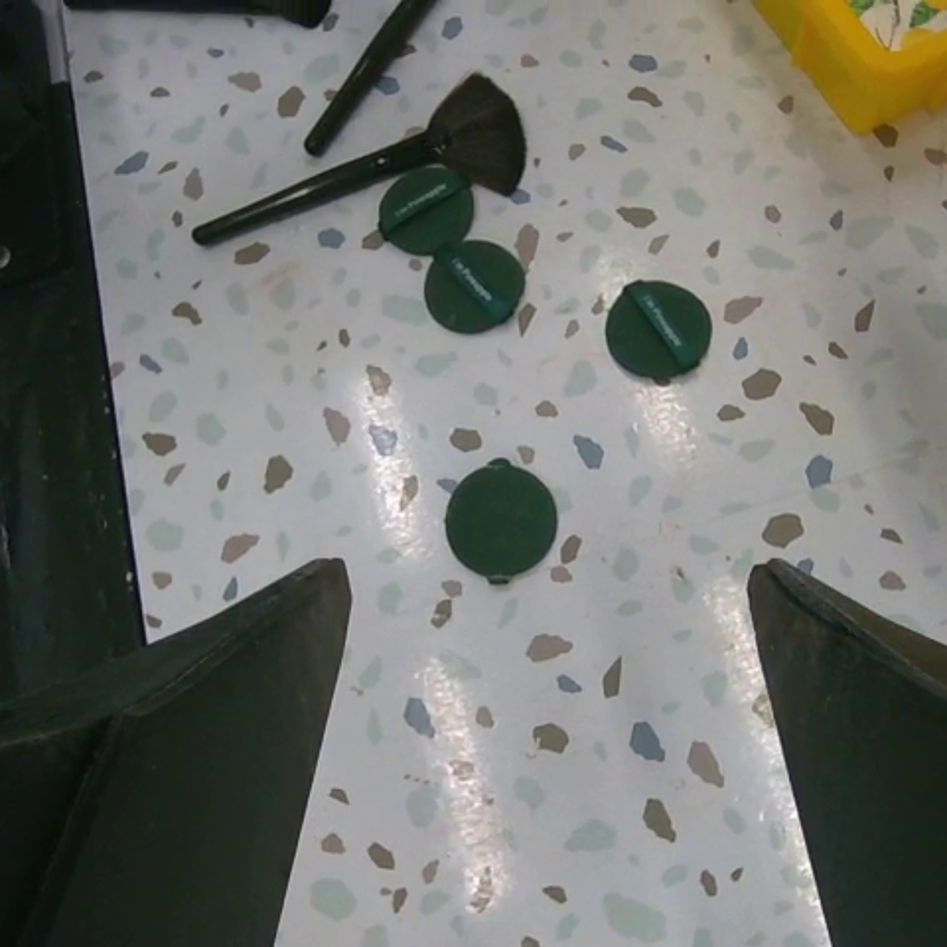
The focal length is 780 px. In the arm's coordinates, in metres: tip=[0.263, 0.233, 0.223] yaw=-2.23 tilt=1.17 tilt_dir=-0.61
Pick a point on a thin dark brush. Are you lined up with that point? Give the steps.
Thin dark brush: at (482, 127)
Spot straight below the gripper: (600, 656)
Offset right in the picture: about -0.059 m
Offset up in the picture: about 0.275 m
Picture right, in the arm's axes = (cos(yaw), sin(yaw)) = (cos(-2.23), sin(-2.23)) = (-0.612, -0.790)
Picture up, in the arm's axes = (-sin(yaw), cos(yaw)) = (0.790, -0.612)
Move = offset right * picture right + offset up * picture up = -0.059 * (-0.612, -0.790) + 0.275 * (0.790, -0.612) = (0.253, -0.122) m
Goal = tip + move = (0.263, 0.233) + (0.253, -0.122) = (0.516, 0.111) m
Distance to move = sqrt(0.253^2 + (-0.122)^2) = 0.281 m
Lined up (within 0.02 m)? 0.281 >= 0.02, so no
